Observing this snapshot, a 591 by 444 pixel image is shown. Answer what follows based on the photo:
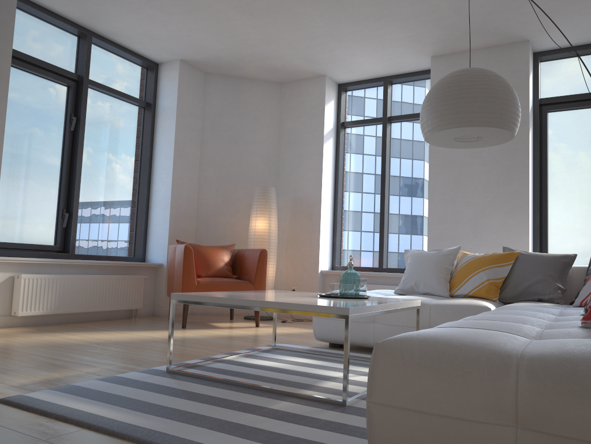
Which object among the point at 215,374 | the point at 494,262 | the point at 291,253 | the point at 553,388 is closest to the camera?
the point at 553,388

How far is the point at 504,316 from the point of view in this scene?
232 centimetres

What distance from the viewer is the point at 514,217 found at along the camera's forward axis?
16.6 ft

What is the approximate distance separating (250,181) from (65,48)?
2.50 meters

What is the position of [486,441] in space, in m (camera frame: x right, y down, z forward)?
(0.50, 0.57, 1.33)

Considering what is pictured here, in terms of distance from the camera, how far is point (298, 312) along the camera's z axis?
8.00 ft

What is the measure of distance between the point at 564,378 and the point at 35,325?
451 centimetres

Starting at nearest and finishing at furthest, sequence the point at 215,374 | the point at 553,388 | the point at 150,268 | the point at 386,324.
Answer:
the point at 553,388
the point at 215,374
the point at 386,324
the point at 150,268

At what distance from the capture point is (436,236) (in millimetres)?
5447

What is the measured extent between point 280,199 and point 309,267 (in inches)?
37.6

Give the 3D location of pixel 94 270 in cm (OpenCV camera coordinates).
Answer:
(-202, 49, 516)

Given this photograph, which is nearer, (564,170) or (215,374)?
(215,374)

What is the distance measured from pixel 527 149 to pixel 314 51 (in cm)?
246

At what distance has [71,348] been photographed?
11.5ft

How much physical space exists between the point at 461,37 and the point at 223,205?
10.8 feet

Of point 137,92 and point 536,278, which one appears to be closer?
point 536,278

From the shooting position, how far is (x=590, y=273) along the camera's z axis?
3.77m

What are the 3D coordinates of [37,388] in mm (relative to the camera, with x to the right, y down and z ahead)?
(-1214, 782, 2412)

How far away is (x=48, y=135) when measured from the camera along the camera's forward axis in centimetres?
508

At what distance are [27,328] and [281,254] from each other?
297cm

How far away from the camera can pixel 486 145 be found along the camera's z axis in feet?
11.0

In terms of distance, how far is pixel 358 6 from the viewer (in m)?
4.66

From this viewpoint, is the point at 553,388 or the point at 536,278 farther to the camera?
the point at 536,278
